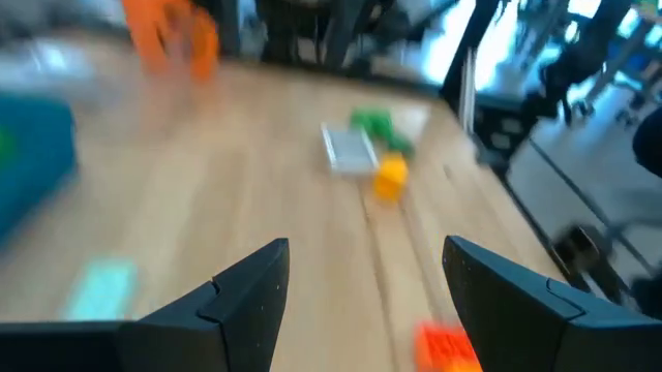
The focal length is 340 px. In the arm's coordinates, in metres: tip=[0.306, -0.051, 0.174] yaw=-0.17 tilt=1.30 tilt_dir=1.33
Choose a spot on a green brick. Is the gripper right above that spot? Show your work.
Green brick: pixel (374, 126)
Where the gripper would land: below the picture
Offset right in the picture ≈ 0.085 m
Offset up in the picture ≈ 0.399 m
Picture right, in the arm's axes = (cos(yaw), sin(yaw)) = (cos(-0.17), sin(-0.17)) = (0.986, -0.169)
Picture up, in the arm's axes = (-sin(yaw), cos(yaw)) = (0.169, 0.986)
Move = offset right × picture right + offset up × picture up = 0.085 × (0.986, -0.169) + 0.399 × (0.169, 0.986) = (0.151, 0.379) m
New position = tip + move = (0.306, -0.051) + (0.151, 0.379) = (0.457, 0.328) m
Length of the move = √(0.151² + 0.379²) = 0.408 m
Lined up (within 0.02 m)? 0.408 ≥ 0.02, so no
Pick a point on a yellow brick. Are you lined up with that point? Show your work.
Yellow brick: pixel (390, 177)
Where the gripper would land: below the picture
Offset right in the picture ≈ 0.090 m
Offset up in the picture ≈ 0.261 m
Picture right, in the arm's axes = (cos(yaw), sin(yaw)) = (cos(-0.17), sin(-0.17)) = (0.986, -0.169)
Picture up, in the arm's axes = (-sin(yaw), cos(yaw)) = (0.169, 0.986)
Move = offset right × picture right + offset up × picture up = 0.090 × (0.986, -0.169) + 0.261 × (0.169, 0.986) = (0.133, 0.242) m
New position = tip + move = (0.306, -0.051) + (0.133, 0.242) = (0.439, 0.191) m
Length of the move = √(0.133² + 0.242²) = 0.276 m
Lined up (within 0.02 m)? 0.276 ≥ 0.02, so no
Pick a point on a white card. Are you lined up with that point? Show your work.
White card: pixel (350, 150)
Where the gripper would land: below the picture
Offset right in the picture ≈ 0.043 m
Offset up in the picture ≈ 0.318 m
Picture right, in the arm's axes = (cos(yaw), sin(yaw)) = (cos(-0.17), sin(-0.17)) = (0.986, -0.169)
Picture up, in the arm's axes = (-sin(yaw), cos(yaw)) = (0.169, 0.986)
Move = offset right × picture right + offset up × picture up = 0.043 × (0.986, -0.169) + 0.318 × (0.169, 0.986) = (0.096, 0.306) m
New position = tip + move = (0.306, -0.051) + (0.096, 0.306) = (0.402, 0.255) m
Length of the move = √(0.096² + 0.306²) = 0.321 m
Lined up (within 0.02 m)? 0.321 ≥ 0.02, so no
